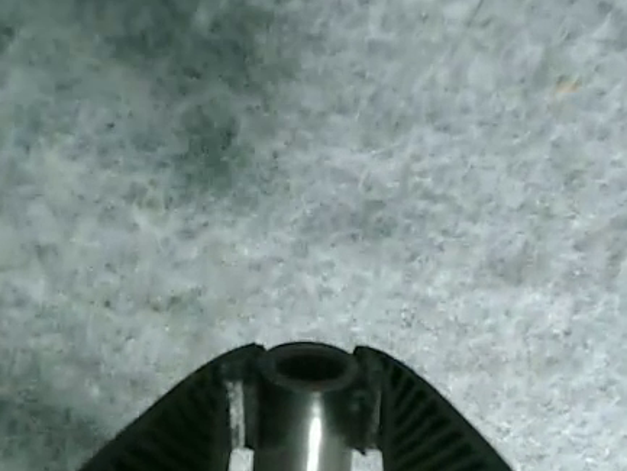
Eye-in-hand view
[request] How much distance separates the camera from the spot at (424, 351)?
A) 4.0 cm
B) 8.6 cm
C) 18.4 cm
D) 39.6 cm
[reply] C
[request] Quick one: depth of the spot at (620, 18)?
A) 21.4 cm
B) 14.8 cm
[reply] B
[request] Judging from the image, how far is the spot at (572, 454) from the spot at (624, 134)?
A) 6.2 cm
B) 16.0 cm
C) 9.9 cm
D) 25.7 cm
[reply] C
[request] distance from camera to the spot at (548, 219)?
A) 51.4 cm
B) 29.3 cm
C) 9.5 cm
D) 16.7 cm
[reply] D
